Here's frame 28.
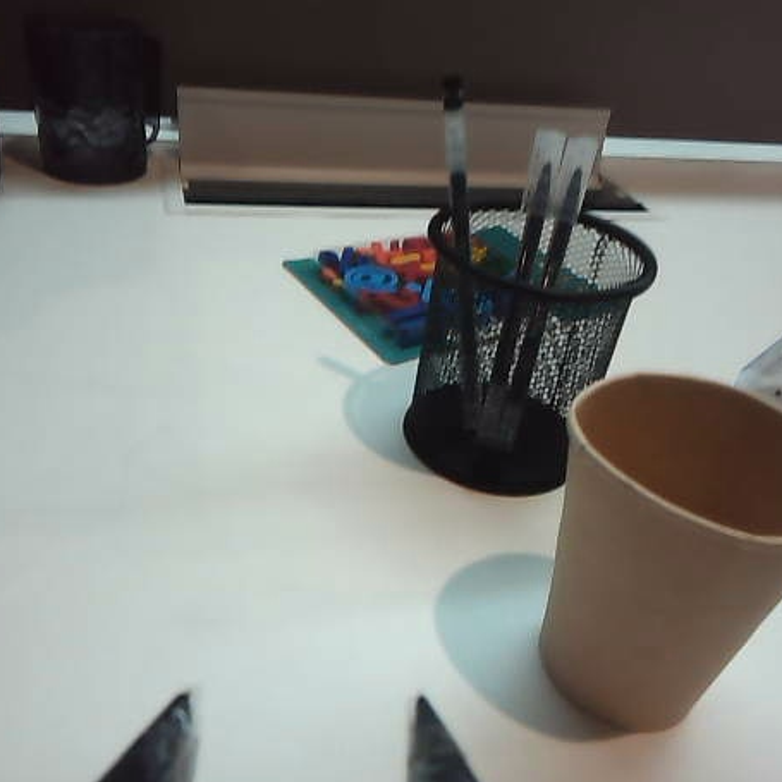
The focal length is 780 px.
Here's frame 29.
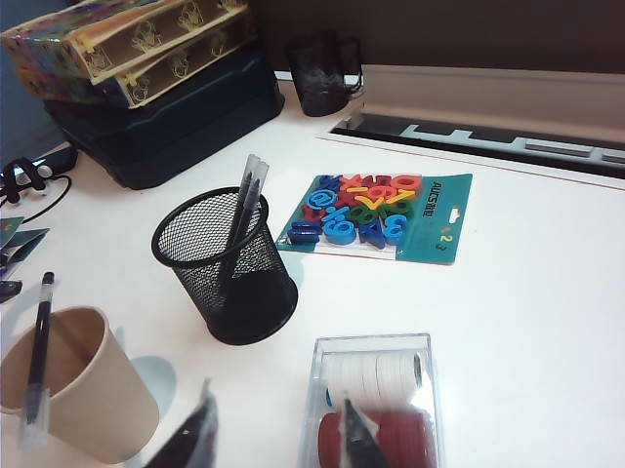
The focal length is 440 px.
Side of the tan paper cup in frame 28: right.
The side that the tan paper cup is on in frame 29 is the left.
